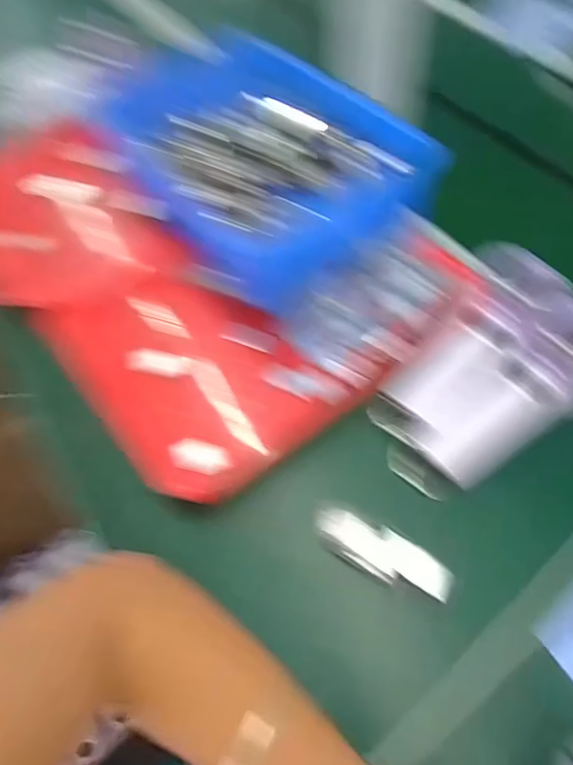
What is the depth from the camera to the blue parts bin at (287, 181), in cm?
50.1
